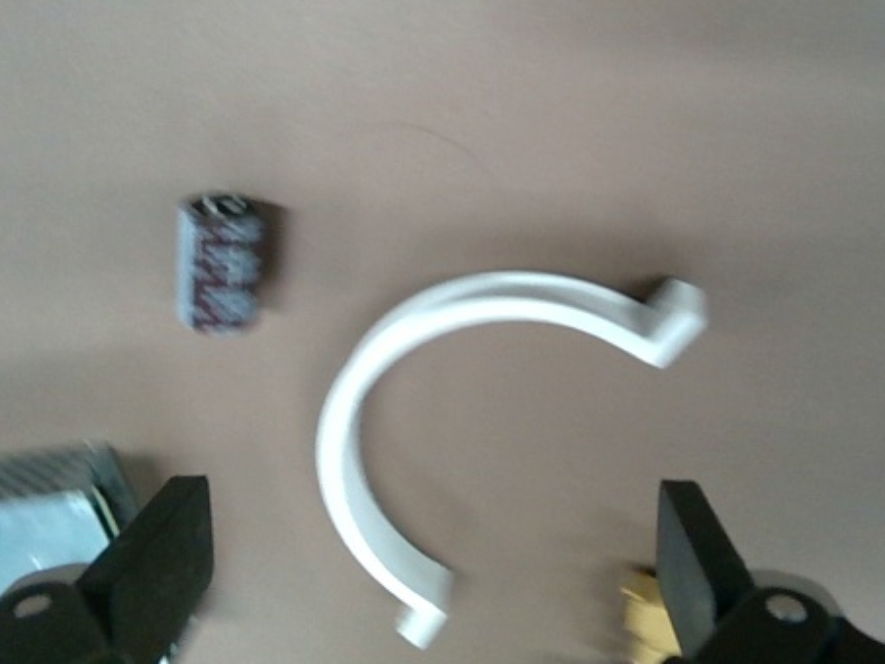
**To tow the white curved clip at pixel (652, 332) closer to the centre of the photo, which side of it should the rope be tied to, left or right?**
Left

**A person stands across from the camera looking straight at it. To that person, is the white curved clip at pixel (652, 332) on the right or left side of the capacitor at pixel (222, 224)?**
Left

